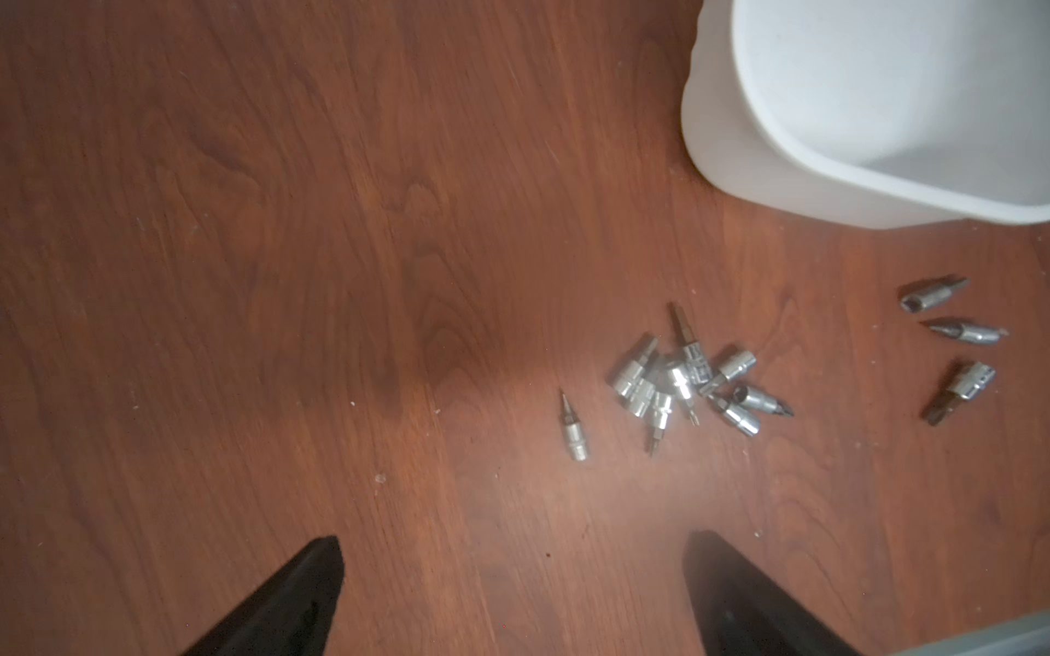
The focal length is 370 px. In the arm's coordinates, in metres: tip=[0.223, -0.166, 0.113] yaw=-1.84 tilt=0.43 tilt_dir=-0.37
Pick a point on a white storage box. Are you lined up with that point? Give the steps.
White storage box: pixel (869, 115)
Going straight down, the gripper lands at: (510, 426)
Error right in the picture ≈ 0.193 m
Error up in the picture ≈ 0.155 m
Picture right, in the arm's axes = (cos(yaw), sin(yaw)) = (cos(-1.84), sin(-1.84)) = (-0.266, -0.964)
Picture up, in the arm's axes = (-sin(yaw), cos(yaw)) = (0.964, -0.266)
Move = error right × picture right + error up × picture up = 0.193 × (-0.266, -0.964) + 0.155 × (0.964, -0.266) = (0.098, -0.227) m
New position = tip + move = (0.223, -0.166) + (0.098, -0.227) = (0.321, -0.393) m
Distance to move = √(0.098² + (-0.227)²) = 0.247 m
Lined up (within 0.02 m)? 0.247 ≥ 0.02, so no
